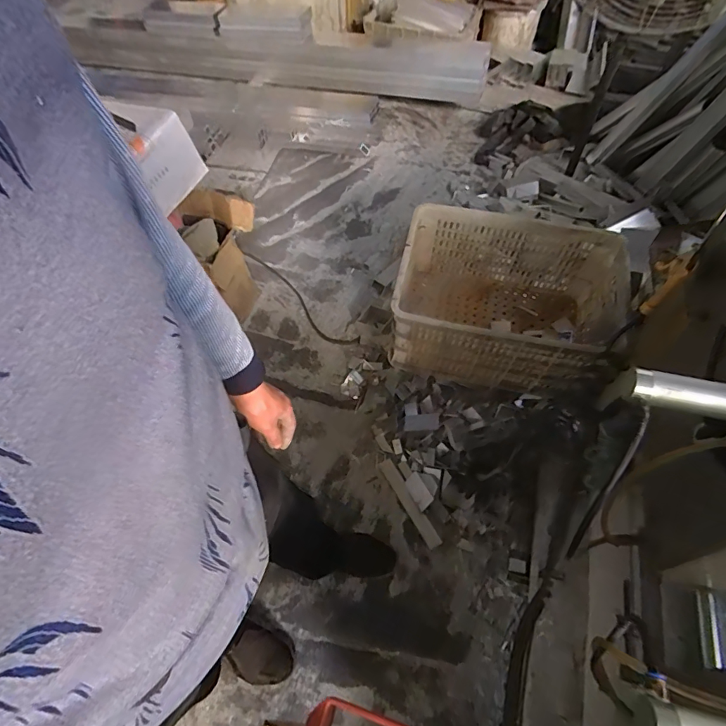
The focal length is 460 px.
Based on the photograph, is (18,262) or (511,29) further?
(511,29)

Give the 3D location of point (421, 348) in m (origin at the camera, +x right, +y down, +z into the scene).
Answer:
(0.140, -0.035, 1.105)

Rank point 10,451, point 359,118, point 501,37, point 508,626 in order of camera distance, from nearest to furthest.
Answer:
point 10,451 → point 508,626 → point 359,118 → point 501,37

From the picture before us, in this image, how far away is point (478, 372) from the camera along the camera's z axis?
114.6cm

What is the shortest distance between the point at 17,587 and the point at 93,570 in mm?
39

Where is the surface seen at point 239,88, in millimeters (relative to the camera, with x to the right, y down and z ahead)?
(-580, -1290, 2153)

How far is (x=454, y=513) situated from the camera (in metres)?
1.222

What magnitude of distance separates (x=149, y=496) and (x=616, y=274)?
110.2cm

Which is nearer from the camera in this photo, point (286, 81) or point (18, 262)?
point (18, 262)

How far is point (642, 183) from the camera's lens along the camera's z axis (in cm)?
189.0

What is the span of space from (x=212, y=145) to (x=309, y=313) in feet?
2.817

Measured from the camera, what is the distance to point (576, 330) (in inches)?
47.92

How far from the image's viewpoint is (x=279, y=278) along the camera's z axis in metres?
1.696

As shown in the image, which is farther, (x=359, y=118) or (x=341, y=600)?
(x=359, y=118)

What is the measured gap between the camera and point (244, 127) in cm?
212.4

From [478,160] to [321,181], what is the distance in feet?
2.146

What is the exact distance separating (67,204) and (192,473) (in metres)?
0.153

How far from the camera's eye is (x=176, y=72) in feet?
7.212

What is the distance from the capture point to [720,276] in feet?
2.150

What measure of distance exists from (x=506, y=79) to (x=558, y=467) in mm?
1833

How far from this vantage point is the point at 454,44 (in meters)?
1.914

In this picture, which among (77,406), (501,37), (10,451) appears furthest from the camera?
(501,37)

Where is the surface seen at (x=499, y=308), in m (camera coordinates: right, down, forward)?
(0.372, -0.149, 1.262)
